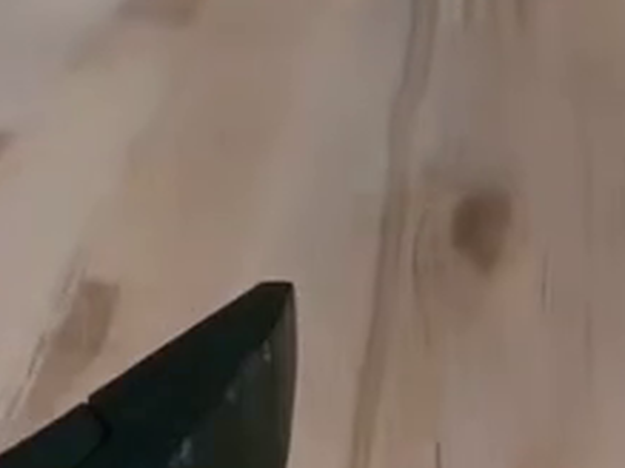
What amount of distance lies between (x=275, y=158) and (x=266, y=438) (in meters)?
0.218

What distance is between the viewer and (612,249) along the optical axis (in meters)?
0.275

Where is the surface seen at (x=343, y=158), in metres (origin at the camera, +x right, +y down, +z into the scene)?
(0.011, -0.025, 0.306)

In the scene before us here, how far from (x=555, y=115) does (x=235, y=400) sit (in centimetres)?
26.0

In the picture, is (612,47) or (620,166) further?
(612,47)

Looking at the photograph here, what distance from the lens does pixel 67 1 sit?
37.4 cm

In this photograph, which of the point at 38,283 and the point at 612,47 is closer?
the point at 38,283

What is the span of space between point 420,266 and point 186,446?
20.7 centimetres

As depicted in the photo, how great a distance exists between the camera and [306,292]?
268 millimetres

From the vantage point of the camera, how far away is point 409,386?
24.5cm

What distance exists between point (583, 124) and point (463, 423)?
13.0cm

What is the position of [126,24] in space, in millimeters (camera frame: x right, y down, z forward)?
(-71, -82, 362)

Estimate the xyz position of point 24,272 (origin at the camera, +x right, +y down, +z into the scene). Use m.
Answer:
(-0.082, 0.010, 0.278)

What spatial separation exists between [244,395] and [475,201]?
0.215 metres

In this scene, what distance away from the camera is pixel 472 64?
34.0 centimetres

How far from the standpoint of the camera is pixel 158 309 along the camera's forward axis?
0.266m

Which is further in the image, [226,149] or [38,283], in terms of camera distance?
[226,149]

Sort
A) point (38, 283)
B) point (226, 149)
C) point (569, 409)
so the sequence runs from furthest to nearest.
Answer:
point (226, 149) > point (38, 283) > point (569, 409)

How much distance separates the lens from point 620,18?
0.359 metres

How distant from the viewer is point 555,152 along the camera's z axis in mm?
305

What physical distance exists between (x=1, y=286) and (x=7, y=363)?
0.090 feet

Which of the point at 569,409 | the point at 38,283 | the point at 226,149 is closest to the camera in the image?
the point at 569,409

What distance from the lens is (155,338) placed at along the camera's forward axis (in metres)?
0.260
